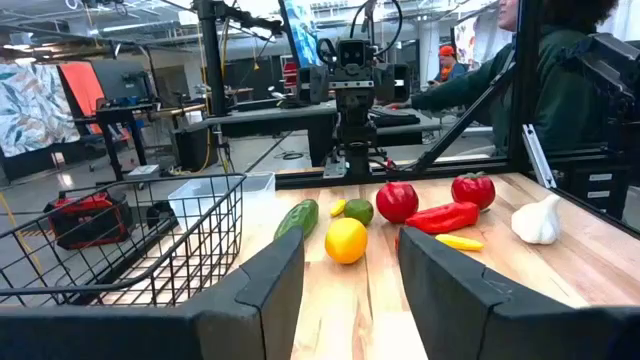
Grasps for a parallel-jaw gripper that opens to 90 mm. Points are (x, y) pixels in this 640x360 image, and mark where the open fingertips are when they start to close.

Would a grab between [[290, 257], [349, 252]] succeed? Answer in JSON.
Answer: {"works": false, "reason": "finger_hits_object"}

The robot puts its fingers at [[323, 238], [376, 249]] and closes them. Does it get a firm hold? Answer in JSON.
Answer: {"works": true}

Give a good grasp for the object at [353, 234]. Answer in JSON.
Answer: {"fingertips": [[318, 248], [376, 244]]}

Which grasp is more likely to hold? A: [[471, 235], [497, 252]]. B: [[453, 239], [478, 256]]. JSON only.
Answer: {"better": "B", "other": "misses"}

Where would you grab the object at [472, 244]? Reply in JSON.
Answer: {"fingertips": [[449, 253], [480, 240]]}

